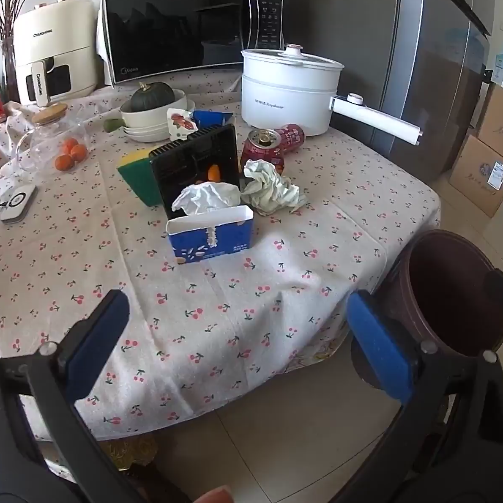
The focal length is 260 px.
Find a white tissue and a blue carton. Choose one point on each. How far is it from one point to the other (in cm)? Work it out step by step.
White tissue: at (207, 196), depth ≈ 27.3 cm
Blue carton: at (209, 234), depth ≈ 27.9 cm
Gap in the image plane ≈ 4.1 cm
Depth gap = 27.9 - 27.3 = 0.6 cm
Total distance = √(gap in the image plane² + depth gap²) = √(4.1² + 0.6²) = 4.1 cm
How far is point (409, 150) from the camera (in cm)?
65.3
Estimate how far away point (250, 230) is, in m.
0.295
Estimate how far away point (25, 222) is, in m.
0.337
